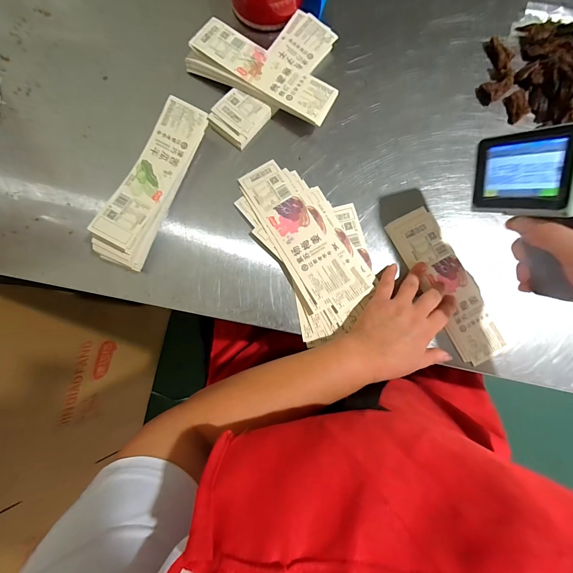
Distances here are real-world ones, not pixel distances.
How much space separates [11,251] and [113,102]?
0.201m

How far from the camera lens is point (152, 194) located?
33.5 cm

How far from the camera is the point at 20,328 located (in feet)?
1.549

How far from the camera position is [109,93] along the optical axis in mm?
355

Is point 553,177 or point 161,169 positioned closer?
point 553,177

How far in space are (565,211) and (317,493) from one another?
27.1cm

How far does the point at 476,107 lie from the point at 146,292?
1.541 ft

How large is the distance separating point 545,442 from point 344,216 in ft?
1.996

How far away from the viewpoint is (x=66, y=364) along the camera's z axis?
1.854ft

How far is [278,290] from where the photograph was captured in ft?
1.193

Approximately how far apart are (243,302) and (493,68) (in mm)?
435

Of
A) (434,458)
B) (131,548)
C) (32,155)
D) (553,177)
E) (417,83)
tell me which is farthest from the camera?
(417,83)

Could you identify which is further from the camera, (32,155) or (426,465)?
(32,155)

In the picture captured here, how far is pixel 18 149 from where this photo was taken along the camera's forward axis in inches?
13.23

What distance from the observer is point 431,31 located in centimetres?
40.6

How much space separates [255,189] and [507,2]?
41.7cm

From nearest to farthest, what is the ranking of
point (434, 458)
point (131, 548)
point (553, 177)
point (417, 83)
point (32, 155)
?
point (131, 548) → point (434, 458) → point (553, 177) → point (32, 155) → point (417, 83)

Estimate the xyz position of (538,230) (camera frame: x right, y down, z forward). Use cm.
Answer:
(20.7, -4.6, 25.1)

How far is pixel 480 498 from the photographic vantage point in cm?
15.7

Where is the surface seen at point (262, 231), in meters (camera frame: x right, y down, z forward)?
(-0.028, -0.065, 0.360)

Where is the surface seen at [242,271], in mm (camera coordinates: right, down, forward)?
(-53, -18, 363)

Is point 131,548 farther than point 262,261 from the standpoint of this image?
No

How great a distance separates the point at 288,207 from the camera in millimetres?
362
